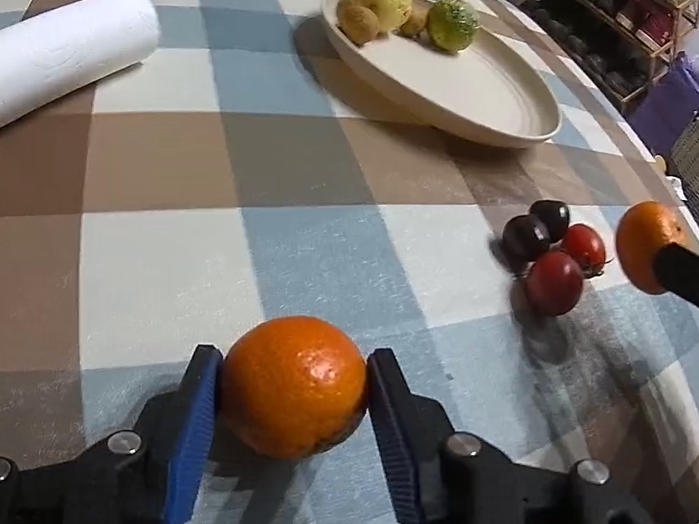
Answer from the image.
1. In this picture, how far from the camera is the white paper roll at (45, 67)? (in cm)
17.1 centimeters
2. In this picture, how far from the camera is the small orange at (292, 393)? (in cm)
10.2 centimeters
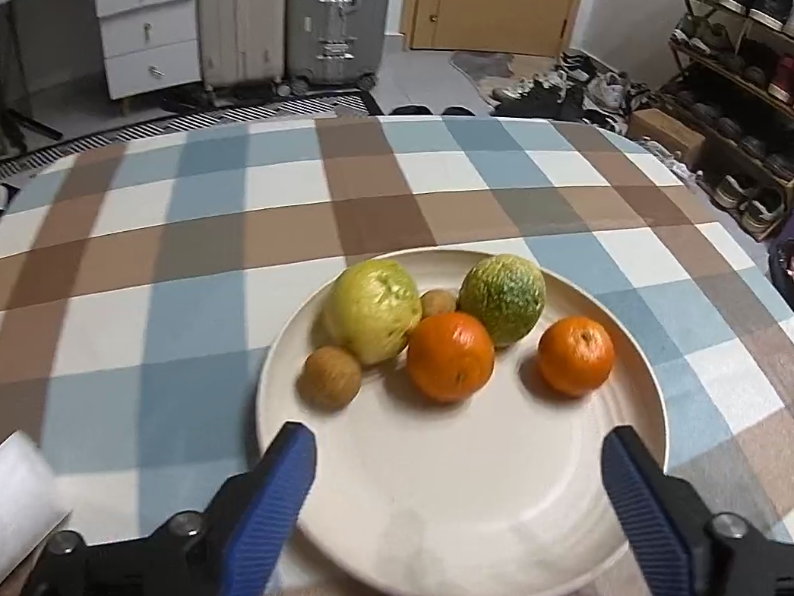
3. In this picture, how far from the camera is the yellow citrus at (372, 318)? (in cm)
21.0 centimeters
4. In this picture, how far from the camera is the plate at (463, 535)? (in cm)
18.6 centimeters
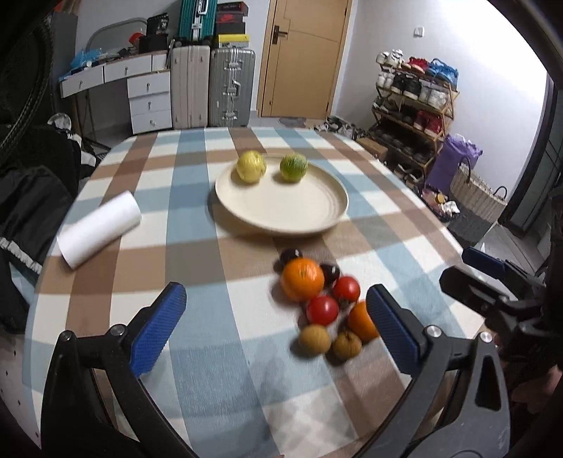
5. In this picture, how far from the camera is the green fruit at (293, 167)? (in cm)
34.3 centimeters
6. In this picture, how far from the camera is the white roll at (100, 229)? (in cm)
20.0 centimeters
